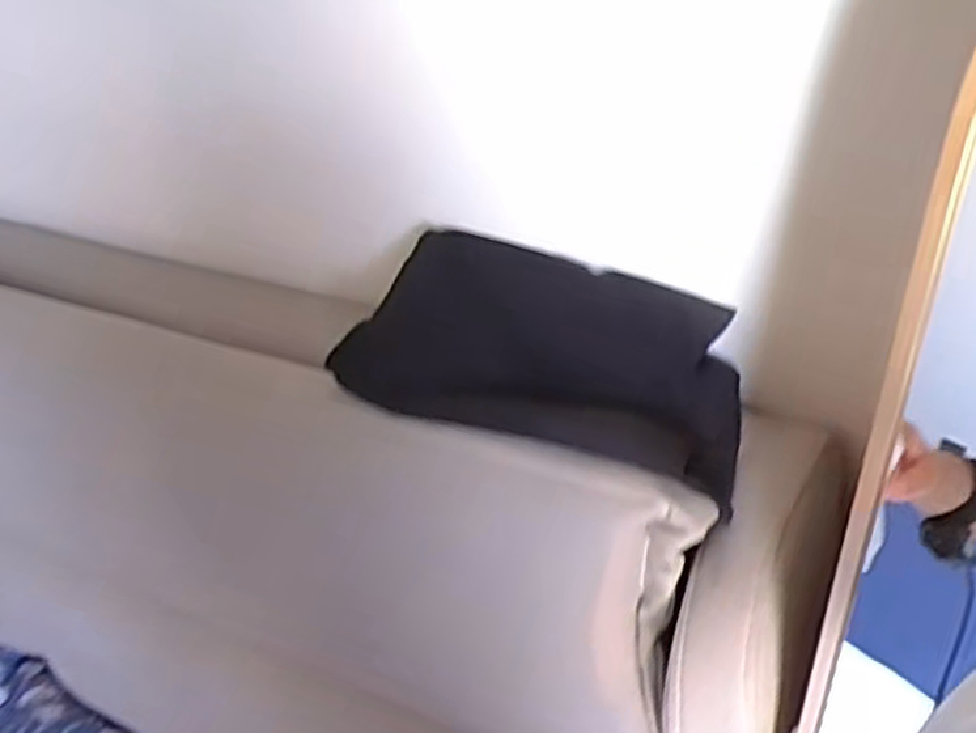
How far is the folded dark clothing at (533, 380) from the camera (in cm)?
62.5
